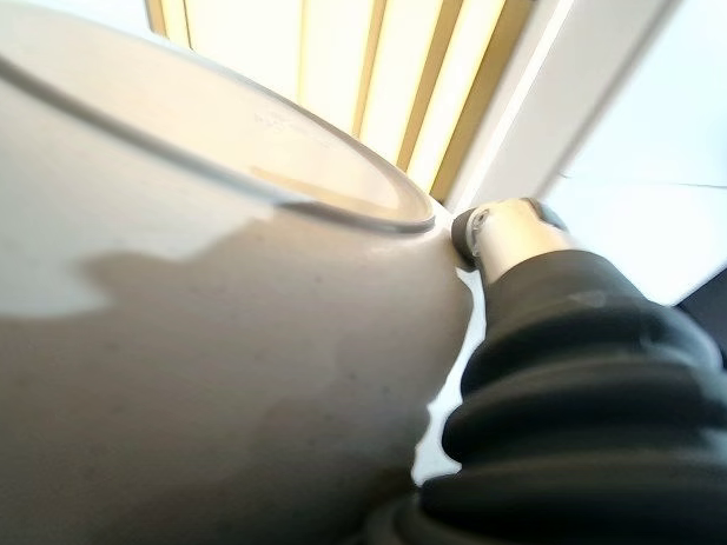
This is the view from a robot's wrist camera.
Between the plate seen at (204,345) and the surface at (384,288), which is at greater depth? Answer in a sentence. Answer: Of the plate seen at (204,345) and the surface at (384,288), the more remote from the camera is the surface at (384,288).
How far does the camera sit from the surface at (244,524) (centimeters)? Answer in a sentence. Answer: The distance from the camera to the surface at (244,524) is 5.3 cm.
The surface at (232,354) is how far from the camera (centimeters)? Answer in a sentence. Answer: The estimated depth of the surface at (232,354) from the camera is 5.7 cm.
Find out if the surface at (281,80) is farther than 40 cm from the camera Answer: yes
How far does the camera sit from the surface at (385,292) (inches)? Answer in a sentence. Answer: Relative to the camera, the surface at (385,292) sits at a depth of 3.1 in.
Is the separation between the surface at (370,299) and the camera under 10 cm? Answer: yes
